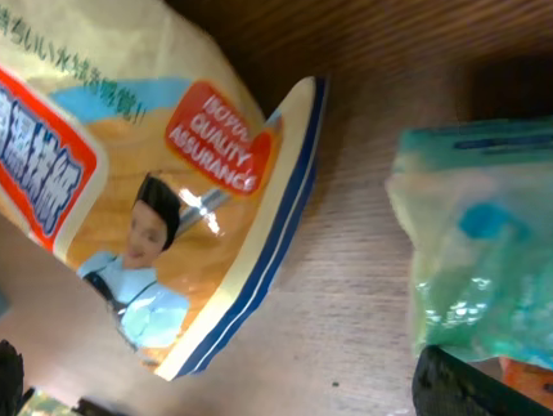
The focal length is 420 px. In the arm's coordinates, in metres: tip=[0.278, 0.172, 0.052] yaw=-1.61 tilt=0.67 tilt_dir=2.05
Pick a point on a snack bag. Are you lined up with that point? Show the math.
Snack bag: at (84, 98)
Where the gripper would land if lowered straight down: (328, 215)
Gap right in the picture: about -0.072 m
Gap up in the picture: about 0.030 m
Picture right, in the arm's axes = (cos(yaw), sin(yaw)) = (cos(-1.61), sin(-1.61)) = (-0.039, -0.999)
Picture up, in the arm's axes = (-sin(yaw), cos(yaw)) = (0.999, -0.039)
Move = gap right * picture right + gap up * picture up = -0.072 * (-0.039, -0.999) + 0.030 * (0.999, -0.039) = (0.033, 0.071) m
Target = tip + move = (0.278, 0.172) + (0.033, 0.071) = (0.311, 0.243) m
Length of the move = sqrt(0.033^2 + 0.071^2) = 0.078 m
Lined up (within 0.02 m)? 0.078 >= 0.02, so no
